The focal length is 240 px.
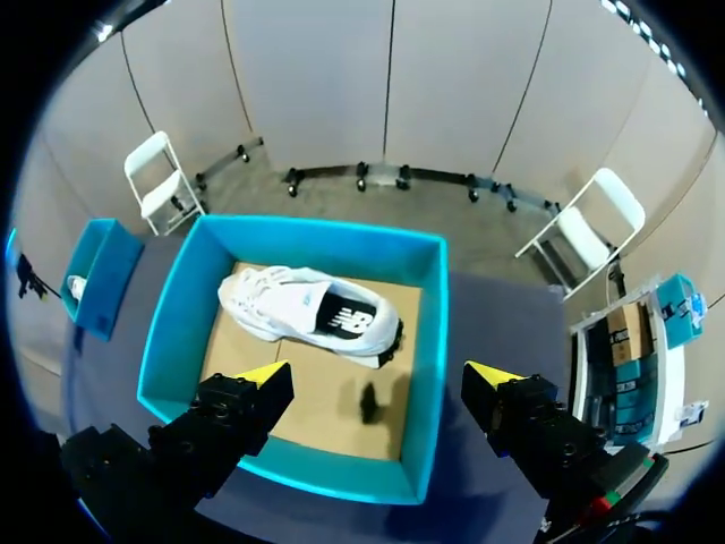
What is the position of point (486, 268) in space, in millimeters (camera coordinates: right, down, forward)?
(657, -65, 1347)

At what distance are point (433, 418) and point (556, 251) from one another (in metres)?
1.86

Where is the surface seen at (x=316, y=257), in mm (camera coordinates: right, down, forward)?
(-95, -32, 356)

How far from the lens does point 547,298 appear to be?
40.3 cm

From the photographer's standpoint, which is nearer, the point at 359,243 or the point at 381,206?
the point at 359,243

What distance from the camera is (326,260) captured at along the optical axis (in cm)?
35.9

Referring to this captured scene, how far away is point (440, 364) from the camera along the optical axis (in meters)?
0.21

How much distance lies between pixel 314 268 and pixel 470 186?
62.71 inches

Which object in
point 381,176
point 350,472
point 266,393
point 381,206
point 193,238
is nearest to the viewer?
point 266,393

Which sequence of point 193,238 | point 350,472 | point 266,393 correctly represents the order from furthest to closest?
point 193,238 > point 350,472 > point 266,393

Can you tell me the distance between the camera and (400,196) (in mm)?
1589

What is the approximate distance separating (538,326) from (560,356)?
8.1 centimetres

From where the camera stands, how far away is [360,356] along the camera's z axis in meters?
0.31

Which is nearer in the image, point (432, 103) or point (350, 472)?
point (350, 472)

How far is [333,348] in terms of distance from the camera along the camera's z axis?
26.8 cm

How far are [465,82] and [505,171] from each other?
0.78m

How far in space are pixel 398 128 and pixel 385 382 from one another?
4.841ft

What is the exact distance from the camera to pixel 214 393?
6.5cm

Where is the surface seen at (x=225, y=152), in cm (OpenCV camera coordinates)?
(-145.3, -120.4, 169.7)

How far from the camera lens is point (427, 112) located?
1177 millimetres

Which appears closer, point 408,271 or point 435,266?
point 435,266

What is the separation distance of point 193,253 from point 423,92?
1396 millimetres

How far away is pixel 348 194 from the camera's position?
5.202ft
